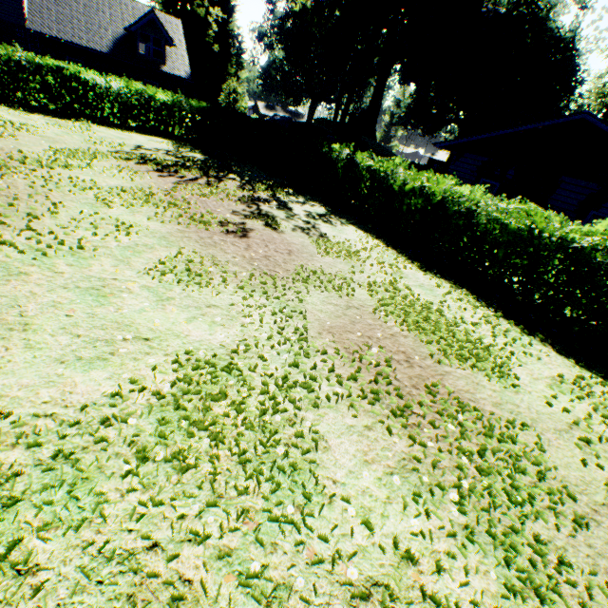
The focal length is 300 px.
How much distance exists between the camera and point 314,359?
4.26m

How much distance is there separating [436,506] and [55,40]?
32651 mm

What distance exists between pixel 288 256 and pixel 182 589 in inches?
242

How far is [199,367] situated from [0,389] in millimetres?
1807

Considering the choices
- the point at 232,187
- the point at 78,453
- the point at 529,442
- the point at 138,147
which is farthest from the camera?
the point at 138,147

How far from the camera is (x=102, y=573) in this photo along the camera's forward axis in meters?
2.03

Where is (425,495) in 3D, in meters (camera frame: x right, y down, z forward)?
(1.16, 1.83, 2.90)

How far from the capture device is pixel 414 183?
10.6 metres

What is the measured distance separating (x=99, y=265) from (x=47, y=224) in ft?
6.15

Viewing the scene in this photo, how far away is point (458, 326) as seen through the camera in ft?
20.2

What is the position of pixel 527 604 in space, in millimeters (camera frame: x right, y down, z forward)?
(1685, 2264, 2289)

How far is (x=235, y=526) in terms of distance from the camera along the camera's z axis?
2.35 metres

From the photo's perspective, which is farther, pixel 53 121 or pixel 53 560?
pixel 53 121

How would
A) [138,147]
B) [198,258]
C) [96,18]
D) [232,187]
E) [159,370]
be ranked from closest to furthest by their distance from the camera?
[159,370] → [198,258] → [232,187] → [138,147] → [96,18]

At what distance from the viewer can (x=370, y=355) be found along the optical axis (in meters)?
4.59

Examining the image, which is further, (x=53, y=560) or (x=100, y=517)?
(x=100, y=517)

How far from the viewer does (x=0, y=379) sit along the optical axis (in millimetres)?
2996

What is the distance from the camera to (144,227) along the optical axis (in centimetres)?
689

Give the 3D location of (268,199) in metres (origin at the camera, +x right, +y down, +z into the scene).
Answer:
(-1.36, -4.01, 11.61)

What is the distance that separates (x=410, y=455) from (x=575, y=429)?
2.95m

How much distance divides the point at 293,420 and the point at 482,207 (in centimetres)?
863

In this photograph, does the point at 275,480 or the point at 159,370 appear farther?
the point at 159,370

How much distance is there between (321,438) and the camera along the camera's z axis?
3150mm
